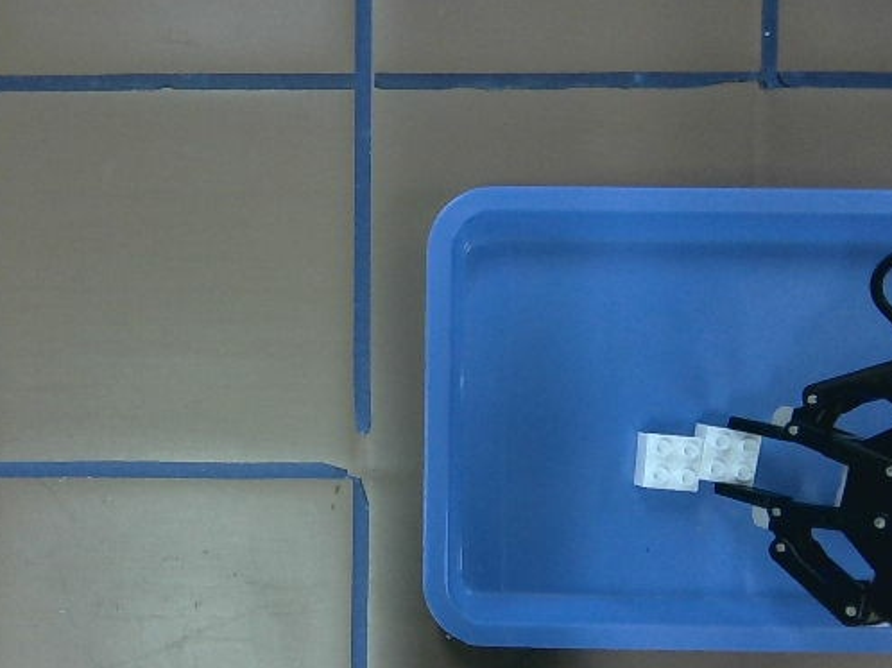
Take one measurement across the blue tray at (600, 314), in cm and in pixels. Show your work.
Actual size ≈ 26.2 cm
Edge pixels: (676, 649), (680, 190)
Size in the image = √((680 - 676)² + (649 - 190)²) = 459 px
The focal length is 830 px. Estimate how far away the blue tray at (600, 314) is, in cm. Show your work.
Distance from the camera = focal length · actual size / size in the image = 830 · 26.2 / 459 = 47.4 cm
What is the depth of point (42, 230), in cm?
51.6
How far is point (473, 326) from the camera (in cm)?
50.8
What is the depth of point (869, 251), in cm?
50.0
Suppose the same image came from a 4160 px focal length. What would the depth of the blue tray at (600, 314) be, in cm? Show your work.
Distance from the camera = focal length · actual size / size in the image = 4160 · 26.2 / 459 = 237.5 cm
